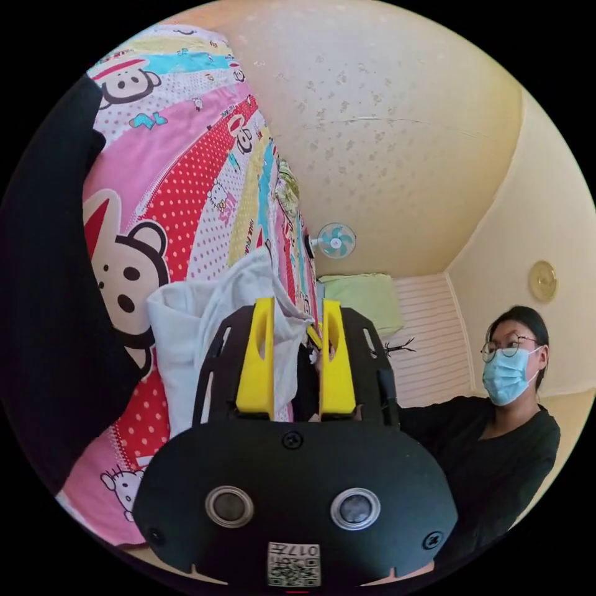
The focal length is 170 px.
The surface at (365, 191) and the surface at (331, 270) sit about 1.40 m from each other.
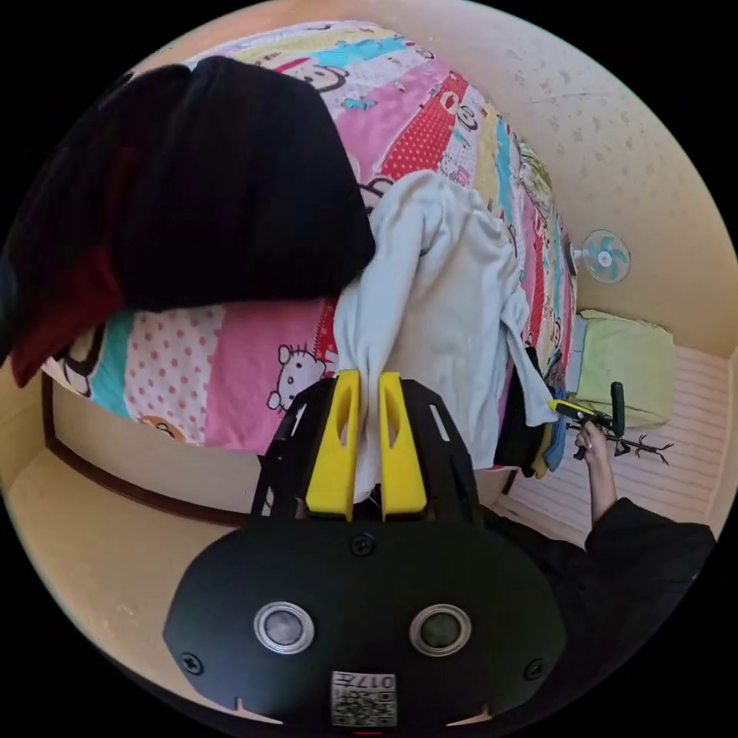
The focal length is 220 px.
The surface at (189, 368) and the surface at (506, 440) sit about 0.84 m from each other.
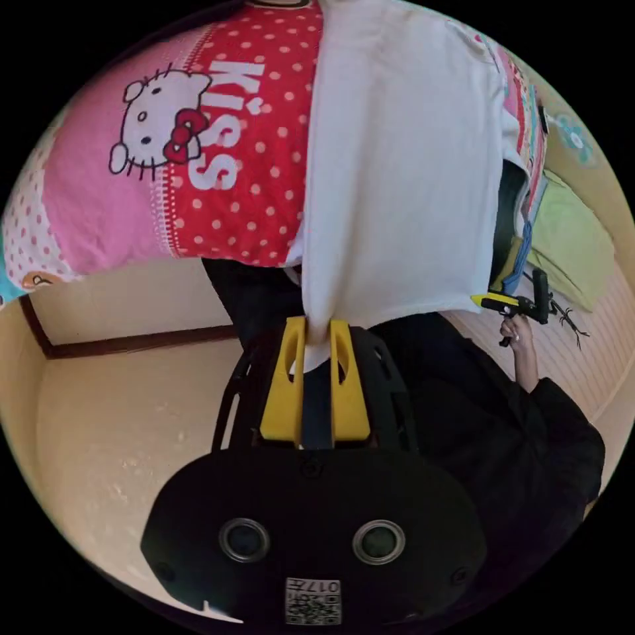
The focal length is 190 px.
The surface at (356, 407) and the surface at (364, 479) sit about 0.03 m from each other.
